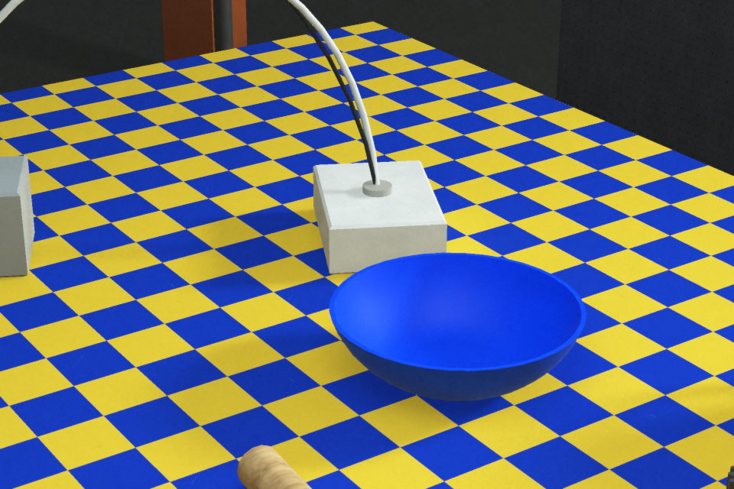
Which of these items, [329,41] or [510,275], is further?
[329,41]

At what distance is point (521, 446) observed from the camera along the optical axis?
0.880m

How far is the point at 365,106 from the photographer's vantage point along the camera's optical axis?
4.576ft

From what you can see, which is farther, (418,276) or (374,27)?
(374,27)

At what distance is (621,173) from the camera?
125.2 centimetres

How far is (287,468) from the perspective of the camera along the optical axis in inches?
32.04

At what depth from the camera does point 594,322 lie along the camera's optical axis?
3.341ft

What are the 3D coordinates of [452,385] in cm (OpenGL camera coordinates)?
(4.9, -8.0, -88.0)

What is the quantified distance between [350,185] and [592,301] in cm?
20.3

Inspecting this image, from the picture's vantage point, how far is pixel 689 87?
277.7 cm

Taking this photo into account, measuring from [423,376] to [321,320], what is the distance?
0.511 ft

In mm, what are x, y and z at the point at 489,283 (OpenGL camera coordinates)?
(80, -26, -1003)

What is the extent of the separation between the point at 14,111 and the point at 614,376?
664mm

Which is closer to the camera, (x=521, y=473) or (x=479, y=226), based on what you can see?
(x=521, y=473)

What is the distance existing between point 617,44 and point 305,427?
6.988 feet

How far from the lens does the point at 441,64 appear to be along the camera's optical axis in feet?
4.936

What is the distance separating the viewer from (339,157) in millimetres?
1281
